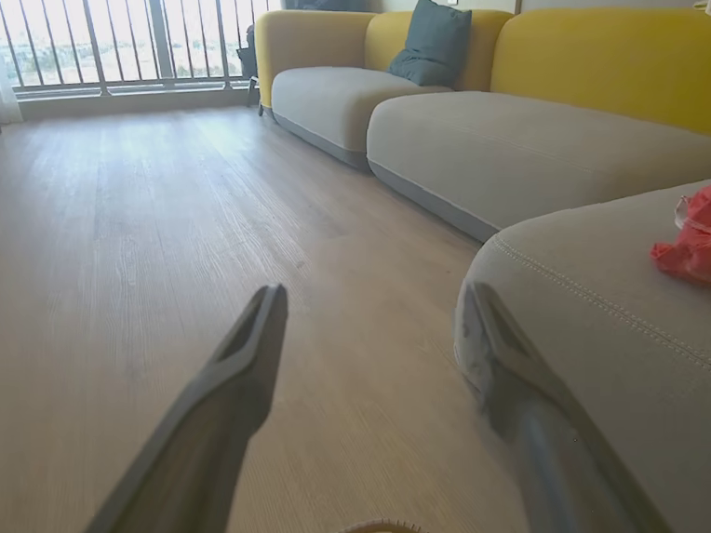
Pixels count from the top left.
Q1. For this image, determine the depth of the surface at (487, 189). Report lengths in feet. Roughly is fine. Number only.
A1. 4

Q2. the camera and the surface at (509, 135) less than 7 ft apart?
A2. yes

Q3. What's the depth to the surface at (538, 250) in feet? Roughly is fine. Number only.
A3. 2

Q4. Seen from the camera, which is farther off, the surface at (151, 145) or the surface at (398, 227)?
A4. surface at (151, 145)

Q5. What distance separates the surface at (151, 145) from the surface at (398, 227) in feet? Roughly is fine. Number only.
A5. 5

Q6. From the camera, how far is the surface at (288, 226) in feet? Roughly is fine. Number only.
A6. 5

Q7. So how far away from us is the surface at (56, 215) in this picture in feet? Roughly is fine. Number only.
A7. 5

